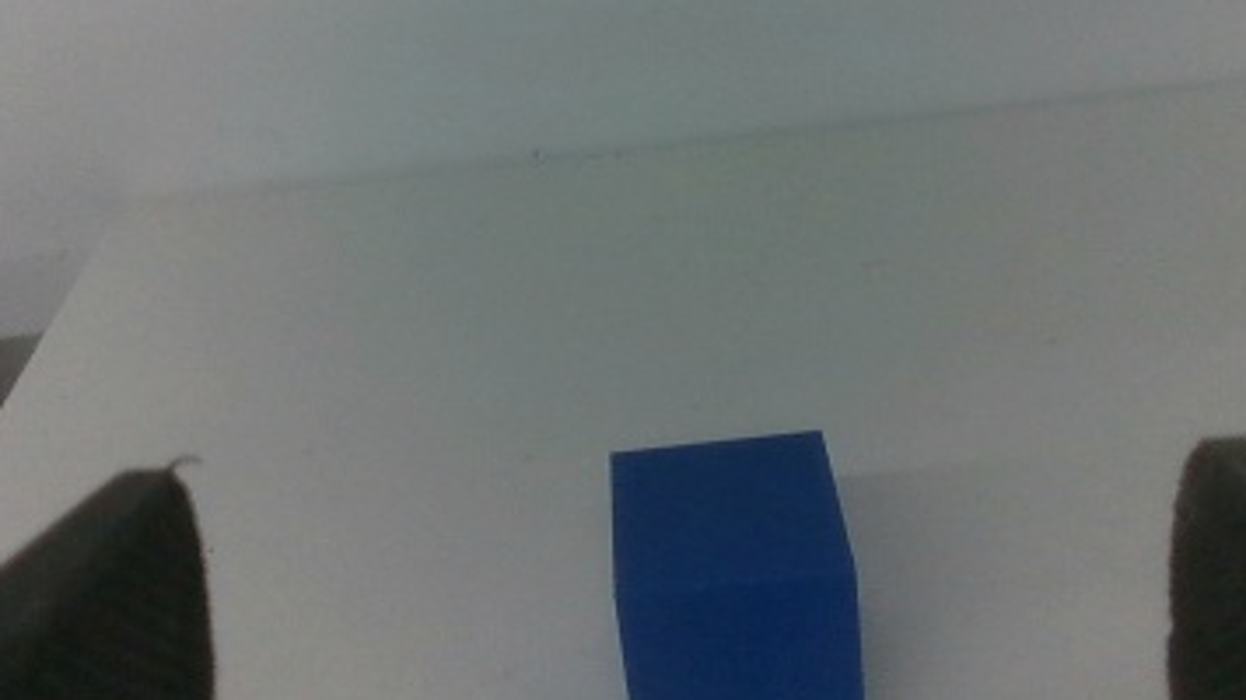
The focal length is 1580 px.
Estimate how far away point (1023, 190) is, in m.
0.578
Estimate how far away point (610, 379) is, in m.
0.494
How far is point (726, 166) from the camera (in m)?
0.626
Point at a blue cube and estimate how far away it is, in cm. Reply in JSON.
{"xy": [733, 561], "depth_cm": 32.3}
